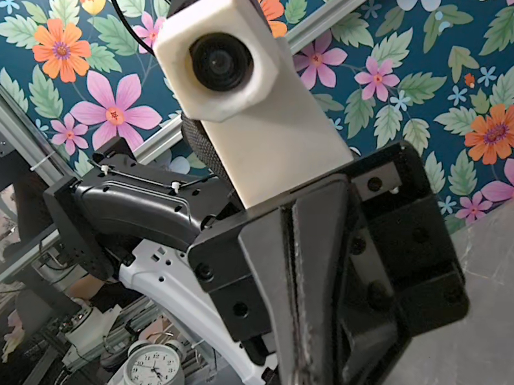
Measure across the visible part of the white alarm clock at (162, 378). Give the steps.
Actual size ≈ 10.9 cm
Edges: (123, 378), (184, 378)
Apparent size = 184 - 123 = 61 px
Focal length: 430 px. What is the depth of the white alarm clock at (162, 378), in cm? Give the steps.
Depth = focal length · actual size / apparent size = 430 · 10.9 / 61 = 76.8 cm
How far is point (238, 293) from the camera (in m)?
0.18
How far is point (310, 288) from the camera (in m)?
0.13
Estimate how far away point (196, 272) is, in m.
0.18
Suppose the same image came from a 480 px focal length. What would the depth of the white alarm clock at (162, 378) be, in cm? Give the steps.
Depth = focal length · actual size / apparent size = 480 · 10.9 / 61 = 85.8 cm
